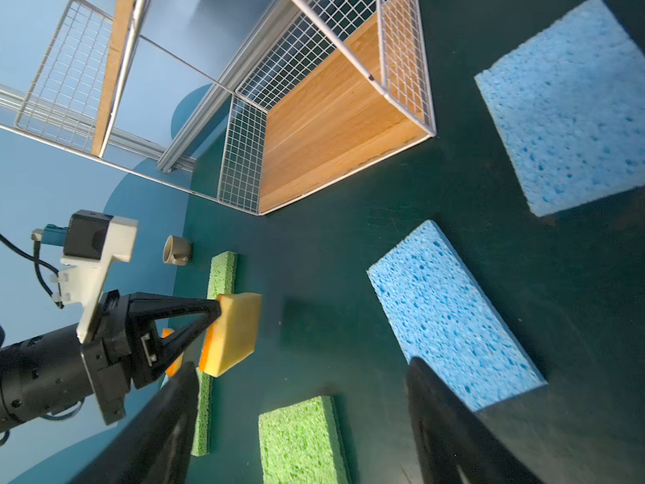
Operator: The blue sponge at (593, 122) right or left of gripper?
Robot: Right
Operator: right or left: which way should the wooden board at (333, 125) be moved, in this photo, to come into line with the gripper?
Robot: Left
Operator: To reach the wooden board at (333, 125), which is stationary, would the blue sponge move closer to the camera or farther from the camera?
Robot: Farther
